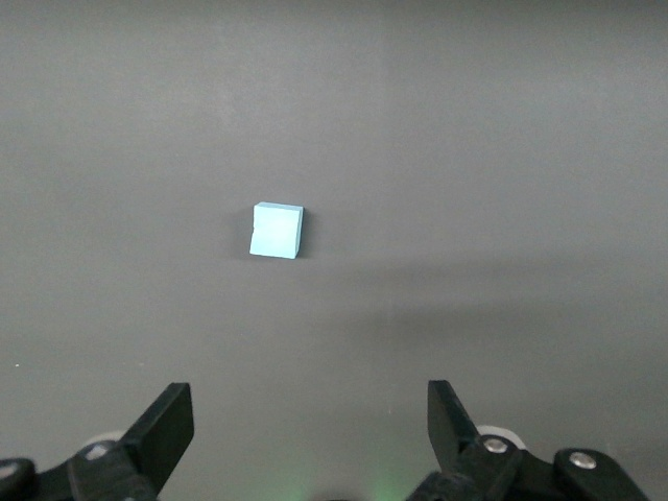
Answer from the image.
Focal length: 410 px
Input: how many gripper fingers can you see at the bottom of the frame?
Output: two fingers
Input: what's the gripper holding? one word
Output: nothing
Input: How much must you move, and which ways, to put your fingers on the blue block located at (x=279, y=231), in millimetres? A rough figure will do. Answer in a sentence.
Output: Shift 64 millimetres to the left, 61 millimetres up and 355 millimetres forward.
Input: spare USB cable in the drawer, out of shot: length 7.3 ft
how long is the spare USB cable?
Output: The spare USB cable is 7.3 ft long.
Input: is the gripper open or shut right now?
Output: open
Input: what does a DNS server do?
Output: It translates domain names into IP addresses.
